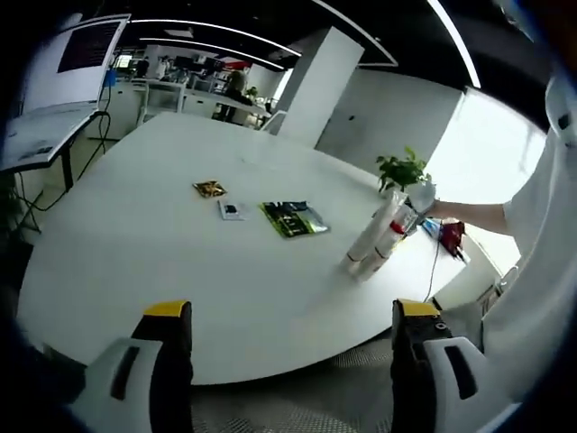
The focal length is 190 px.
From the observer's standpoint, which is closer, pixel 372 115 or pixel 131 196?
pixel 131 196

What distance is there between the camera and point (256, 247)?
0.32 m

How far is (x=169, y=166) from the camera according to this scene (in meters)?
0.40

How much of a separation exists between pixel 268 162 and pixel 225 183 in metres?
0.28

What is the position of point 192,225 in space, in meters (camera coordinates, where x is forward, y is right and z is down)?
(0.296, -0.171, 0.015)

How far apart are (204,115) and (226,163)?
196.1 cm

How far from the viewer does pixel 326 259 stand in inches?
14.79

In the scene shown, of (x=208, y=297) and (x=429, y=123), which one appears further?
(x=429, y=123)

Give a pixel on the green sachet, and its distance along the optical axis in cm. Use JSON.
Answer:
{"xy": [294, 218], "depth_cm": 43.8}

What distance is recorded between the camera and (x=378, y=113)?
268.1 centimetres

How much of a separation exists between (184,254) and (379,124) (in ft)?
10.92

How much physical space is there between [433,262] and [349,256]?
57.9cm

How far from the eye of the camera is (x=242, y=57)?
4797 millimetres

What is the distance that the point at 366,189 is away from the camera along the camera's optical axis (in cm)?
101.9

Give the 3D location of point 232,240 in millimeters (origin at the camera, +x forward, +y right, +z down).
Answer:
(312, -102, 41)

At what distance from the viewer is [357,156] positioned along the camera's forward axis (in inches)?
120.73

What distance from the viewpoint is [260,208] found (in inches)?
16.70

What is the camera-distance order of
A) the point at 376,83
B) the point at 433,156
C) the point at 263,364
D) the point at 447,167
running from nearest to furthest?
the point at 263,364 → the point at 447,167 → the point at 433,156 → the point at 376,83

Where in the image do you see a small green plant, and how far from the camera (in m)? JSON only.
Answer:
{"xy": [403, 169], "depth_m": 0.930}
